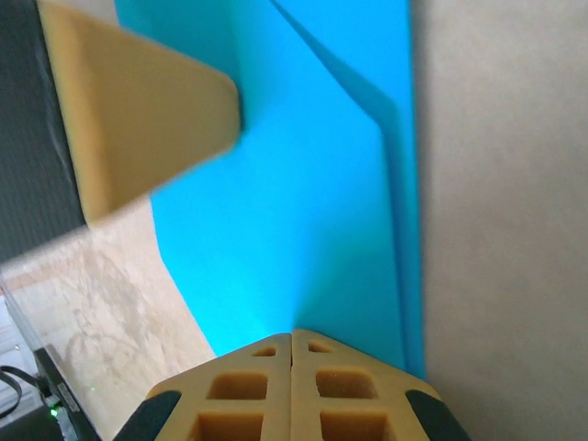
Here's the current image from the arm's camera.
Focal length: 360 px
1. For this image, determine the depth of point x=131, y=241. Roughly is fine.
Around 15 cm
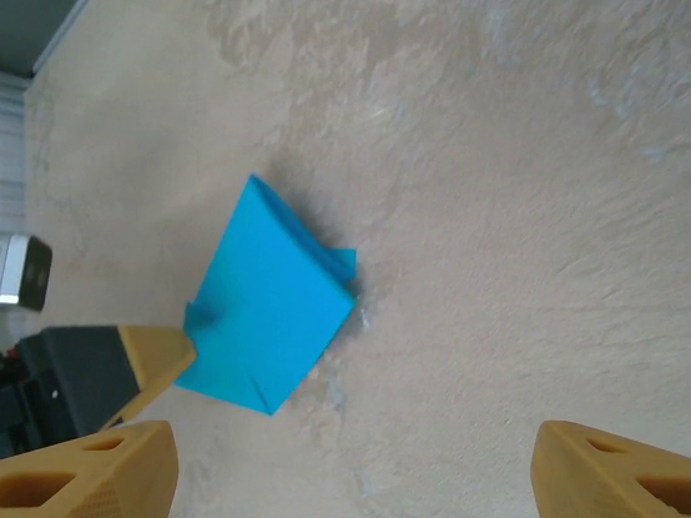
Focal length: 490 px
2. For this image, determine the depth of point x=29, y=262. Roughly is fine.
Around 28 cm
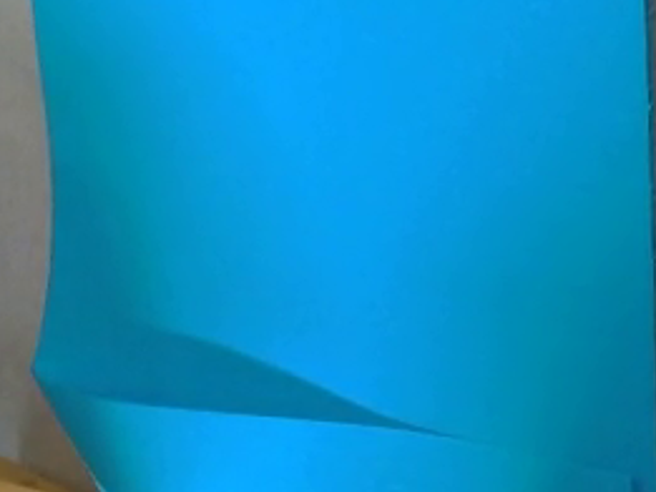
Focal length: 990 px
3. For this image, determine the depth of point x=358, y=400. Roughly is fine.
Around 11 cm
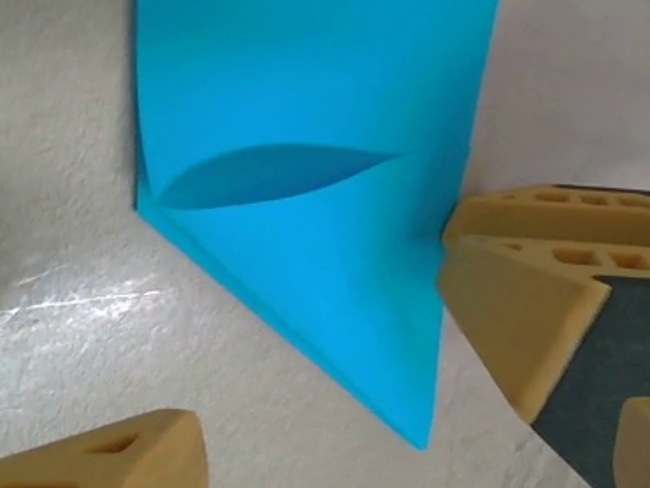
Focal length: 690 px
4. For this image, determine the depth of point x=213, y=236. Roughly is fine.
Around 13 cm
